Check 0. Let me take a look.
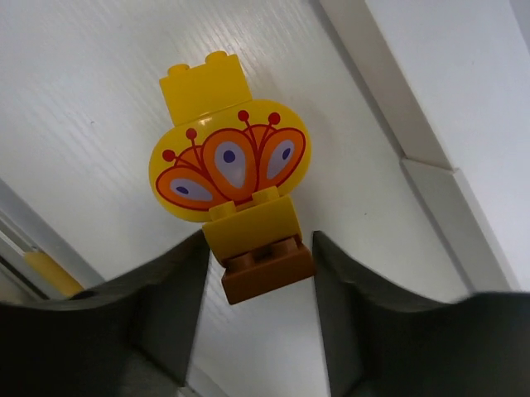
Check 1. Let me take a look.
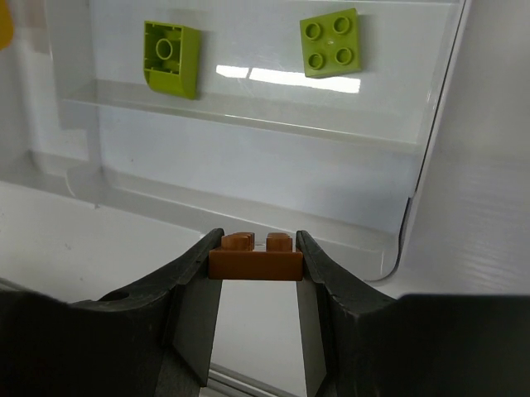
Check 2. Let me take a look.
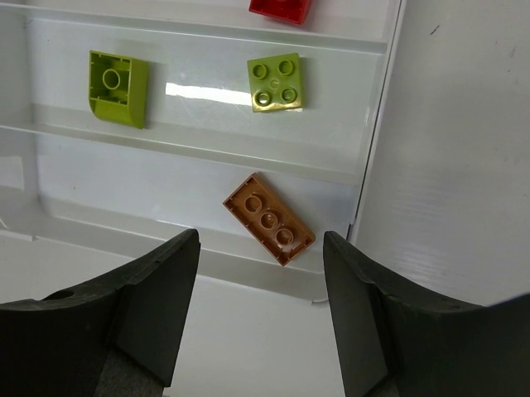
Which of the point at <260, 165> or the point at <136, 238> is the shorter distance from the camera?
the point at <260, 165>
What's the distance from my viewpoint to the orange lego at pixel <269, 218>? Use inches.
9.2 inches
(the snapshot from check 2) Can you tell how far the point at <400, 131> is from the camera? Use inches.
8.4 inches
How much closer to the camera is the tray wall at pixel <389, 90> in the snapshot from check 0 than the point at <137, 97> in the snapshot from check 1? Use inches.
4.0 inches
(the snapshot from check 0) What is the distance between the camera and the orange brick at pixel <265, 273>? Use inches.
4.7 inches
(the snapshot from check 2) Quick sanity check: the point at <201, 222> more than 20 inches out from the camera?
no
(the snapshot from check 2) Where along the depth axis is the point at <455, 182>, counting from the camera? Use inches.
8.4 inches
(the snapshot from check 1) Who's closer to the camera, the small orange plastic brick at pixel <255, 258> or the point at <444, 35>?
the small orange plastic brick at pixel <255, 258>
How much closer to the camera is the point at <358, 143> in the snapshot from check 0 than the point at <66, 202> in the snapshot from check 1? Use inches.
6.6 inches
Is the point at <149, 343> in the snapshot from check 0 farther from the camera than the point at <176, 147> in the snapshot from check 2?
no
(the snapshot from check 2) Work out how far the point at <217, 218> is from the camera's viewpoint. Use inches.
9.9 inches
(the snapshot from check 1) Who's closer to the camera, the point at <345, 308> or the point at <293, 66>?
the point at <345, 308>
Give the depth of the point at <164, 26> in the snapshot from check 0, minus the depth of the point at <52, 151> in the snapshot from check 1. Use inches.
-6.9 inches
